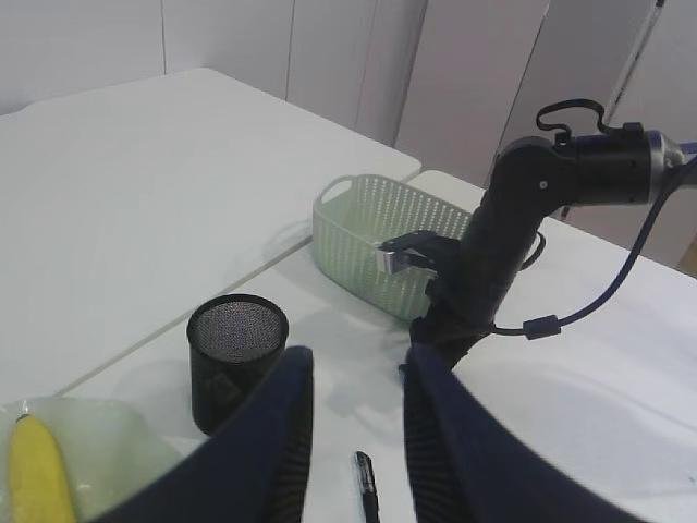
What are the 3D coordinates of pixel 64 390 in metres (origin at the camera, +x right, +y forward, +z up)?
(-0.262, 0.499, -0.135)

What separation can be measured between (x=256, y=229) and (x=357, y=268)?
0.616ft

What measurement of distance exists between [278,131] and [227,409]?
0.68 m

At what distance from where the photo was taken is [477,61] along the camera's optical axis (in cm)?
192.6

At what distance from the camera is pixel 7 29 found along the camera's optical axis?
2.923ft

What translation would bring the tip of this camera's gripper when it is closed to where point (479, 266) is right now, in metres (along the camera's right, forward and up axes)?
(0.112, 0.348, 0.012)

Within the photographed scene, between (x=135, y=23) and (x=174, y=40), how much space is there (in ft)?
0.34

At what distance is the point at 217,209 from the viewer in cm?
77.9

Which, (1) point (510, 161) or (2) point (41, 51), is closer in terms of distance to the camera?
(1) point (510, 161)

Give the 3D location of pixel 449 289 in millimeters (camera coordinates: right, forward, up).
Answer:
(92, 494, -42)

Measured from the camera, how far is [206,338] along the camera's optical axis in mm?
459

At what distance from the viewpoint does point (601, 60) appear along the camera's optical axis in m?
1.69

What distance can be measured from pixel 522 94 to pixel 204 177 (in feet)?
4.57

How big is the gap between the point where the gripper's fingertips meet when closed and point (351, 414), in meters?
0.43

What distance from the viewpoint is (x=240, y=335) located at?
47.4 centimetres

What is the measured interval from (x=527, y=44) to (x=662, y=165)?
1585 mm

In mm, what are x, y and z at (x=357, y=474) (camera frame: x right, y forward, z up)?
(7, 473, -202)

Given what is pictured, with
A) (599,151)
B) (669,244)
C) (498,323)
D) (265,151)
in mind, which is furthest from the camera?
(669,244)

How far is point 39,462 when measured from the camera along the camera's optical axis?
394mm

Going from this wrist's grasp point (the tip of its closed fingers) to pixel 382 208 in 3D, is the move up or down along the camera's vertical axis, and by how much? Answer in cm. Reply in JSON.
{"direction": "up", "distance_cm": 8.1}

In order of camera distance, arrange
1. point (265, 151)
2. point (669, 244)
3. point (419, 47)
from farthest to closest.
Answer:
1. point (419, 47)
2. point (669, 244)
3. point (265, 151)

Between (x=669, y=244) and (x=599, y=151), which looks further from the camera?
(x=669, y=244)

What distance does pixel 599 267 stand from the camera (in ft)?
2.65

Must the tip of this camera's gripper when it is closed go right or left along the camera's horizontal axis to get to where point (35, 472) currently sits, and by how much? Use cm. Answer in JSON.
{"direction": "left", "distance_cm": 22.8}

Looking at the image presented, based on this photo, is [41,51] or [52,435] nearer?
[52,435]

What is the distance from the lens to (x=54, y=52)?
0.97m

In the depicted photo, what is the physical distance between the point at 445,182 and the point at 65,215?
23.91 inches
